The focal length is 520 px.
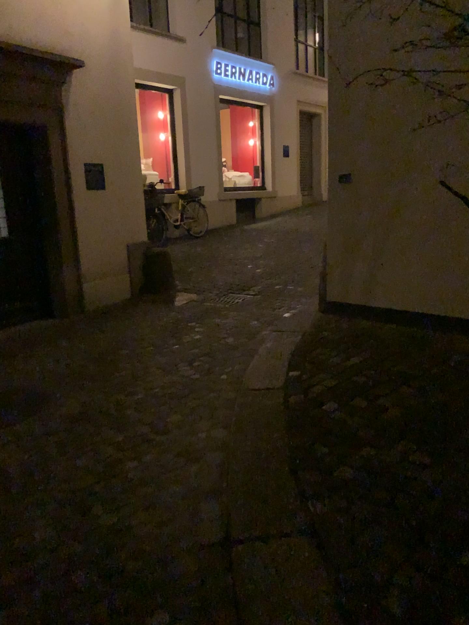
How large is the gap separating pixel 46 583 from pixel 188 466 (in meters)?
0.84

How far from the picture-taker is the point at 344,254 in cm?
444

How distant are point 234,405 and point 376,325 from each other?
1.67m

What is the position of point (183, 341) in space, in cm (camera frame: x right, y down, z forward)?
(-42, 30, 435)

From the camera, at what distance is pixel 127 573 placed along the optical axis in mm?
1813

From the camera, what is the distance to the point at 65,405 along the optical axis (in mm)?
3250

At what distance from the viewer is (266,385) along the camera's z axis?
10.4 feet

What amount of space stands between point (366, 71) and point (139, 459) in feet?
10.8

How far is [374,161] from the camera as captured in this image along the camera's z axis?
4105mm

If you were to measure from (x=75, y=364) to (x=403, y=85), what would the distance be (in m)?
3.23

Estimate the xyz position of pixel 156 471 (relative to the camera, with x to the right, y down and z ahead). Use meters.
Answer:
(-0.37, 0.78, 2.45)

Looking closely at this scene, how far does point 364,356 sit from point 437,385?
65 centimetres

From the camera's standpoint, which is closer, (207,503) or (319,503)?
(319,503)

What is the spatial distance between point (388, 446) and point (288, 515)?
63cm

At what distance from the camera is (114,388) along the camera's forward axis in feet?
11.4

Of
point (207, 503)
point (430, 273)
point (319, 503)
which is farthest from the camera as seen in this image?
point (430, 273)

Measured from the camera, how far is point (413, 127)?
12.5 ft

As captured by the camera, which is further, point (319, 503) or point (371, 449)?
point (371, 449)

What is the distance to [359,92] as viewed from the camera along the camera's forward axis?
13.3 feet

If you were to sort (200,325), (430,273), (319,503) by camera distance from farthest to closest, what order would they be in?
(200,325) > (430,273) > (319,503)

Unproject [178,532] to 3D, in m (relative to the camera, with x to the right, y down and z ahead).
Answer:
(-0.22, 0.89, 2.04)

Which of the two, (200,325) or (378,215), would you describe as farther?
(200,325)

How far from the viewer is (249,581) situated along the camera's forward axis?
5.40 feet
